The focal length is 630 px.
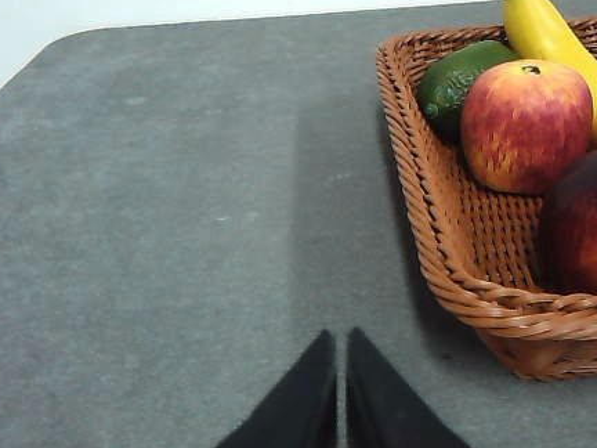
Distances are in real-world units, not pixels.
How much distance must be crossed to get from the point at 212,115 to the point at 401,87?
182mm

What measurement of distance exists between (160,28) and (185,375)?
1.689 ft

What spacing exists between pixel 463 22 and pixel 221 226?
15.70 inches

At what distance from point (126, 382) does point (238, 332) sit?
0.052 meters

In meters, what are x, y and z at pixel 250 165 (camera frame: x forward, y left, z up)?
(0.424, 0.032, 0.040)

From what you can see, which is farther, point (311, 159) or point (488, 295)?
point (311, 159)

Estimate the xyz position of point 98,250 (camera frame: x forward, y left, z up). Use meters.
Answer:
(0.360, 0.111, -0.015)

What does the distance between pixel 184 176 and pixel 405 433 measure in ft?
1.161

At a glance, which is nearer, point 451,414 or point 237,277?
point 451,414

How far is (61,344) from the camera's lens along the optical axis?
0.302m

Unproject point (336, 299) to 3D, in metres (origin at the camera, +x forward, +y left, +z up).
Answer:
(0.309, -0.019, -0.037)

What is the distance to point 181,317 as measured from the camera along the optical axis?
0.310 metres

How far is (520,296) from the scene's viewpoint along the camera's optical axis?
0.208 m

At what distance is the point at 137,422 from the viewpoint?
262mm

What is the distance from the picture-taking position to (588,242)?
0.825 ft

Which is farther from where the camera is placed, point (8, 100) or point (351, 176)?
point (8, 100)

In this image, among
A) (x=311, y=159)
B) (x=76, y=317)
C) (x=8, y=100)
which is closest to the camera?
(x=76, y=317)

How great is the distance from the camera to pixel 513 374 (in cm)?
25.7

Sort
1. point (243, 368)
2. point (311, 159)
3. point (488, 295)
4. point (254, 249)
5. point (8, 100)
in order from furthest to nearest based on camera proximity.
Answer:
point (8, 100) > point (311, 159) > point (254, 249) > point (243, 368) > point (488, 295)

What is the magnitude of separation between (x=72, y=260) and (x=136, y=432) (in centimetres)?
12.9

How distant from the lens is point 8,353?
301 mm

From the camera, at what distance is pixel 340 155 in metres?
0.426

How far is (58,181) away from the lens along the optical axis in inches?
16.85
